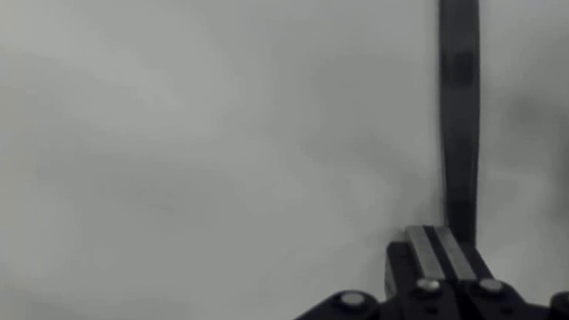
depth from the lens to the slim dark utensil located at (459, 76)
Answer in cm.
15.4 cm
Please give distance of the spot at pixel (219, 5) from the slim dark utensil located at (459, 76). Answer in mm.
73 mm
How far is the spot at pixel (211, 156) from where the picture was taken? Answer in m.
0.165 m
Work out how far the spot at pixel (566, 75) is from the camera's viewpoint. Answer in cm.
15.1 cm
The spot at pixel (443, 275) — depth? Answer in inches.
5.1 in
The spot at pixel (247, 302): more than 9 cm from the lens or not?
yes
